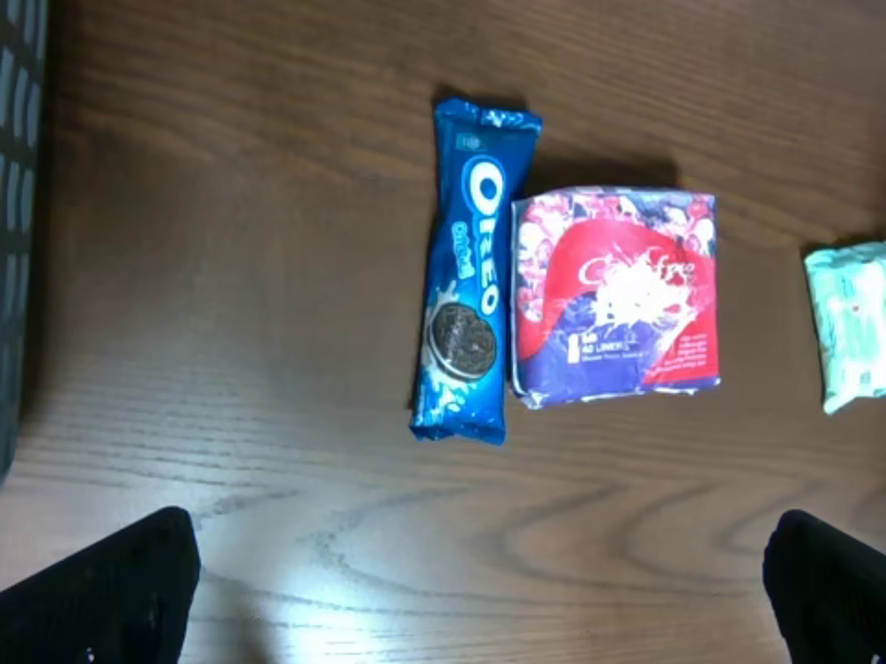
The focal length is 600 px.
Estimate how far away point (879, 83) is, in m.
0.467
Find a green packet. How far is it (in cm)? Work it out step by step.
Location: (868, 334)
Edges: (855, 246), (877, 395)
Span in the image = sqrt((877 - 855)^2 + (395 - 246)^2) = 151 px
Real span: about 12.1 cm
Depth = focal length * real span / span in the image = 600 * 12.1 / 151 = 48.1 cm
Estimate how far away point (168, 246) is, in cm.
31.5
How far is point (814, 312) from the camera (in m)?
0.467
